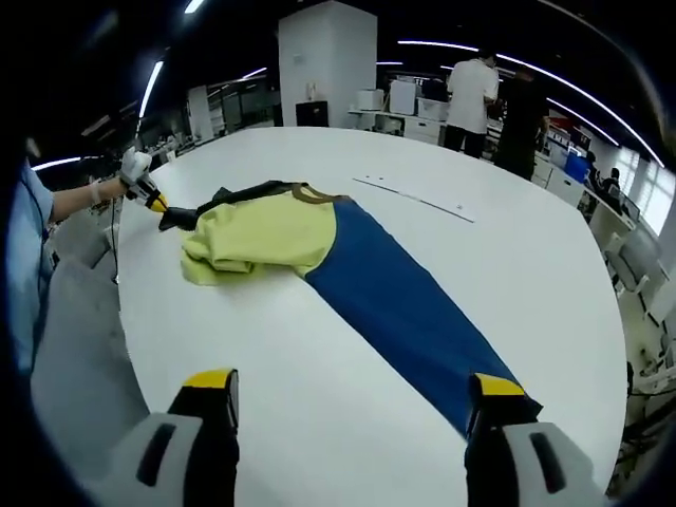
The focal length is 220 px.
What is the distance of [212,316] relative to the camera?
234 millimetres

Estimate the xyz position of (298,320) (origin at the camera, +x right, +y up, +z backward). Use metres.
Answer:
(-0.056, -0.056, -0.235)

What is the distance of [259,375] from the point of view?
0.188 m

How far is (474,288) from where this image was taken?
26.4 cm

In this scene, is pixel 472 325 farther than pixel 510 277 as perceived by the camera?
No

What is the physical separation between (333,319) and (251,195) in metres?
0.351

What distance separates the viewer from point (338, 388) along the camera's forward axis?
18.3cm

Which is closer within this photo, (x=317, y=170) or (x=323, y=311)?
(x=323, y=311)

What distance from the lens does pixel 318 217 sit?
14.39 inches

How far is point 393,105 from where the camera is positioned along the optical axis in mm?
1893

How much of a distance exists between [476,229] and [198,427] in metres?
0.449

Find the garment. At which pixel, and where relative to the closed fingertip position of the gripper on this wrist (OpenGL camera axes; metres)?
[349, 264], offset (-0.012, 0.061, -0.158)

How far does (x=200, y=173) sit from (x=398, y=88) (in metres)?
2.165

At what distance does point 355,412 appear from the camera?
6.53 inches

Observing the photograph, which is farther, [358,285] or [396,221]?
[396,221]

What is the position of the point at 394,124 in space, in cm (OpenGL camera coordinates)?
(69.7, 224.4, -285.7)

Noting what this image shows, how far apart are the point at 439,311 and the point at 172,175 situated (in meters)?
1.164

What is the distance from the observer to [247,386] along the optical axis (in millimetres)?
179
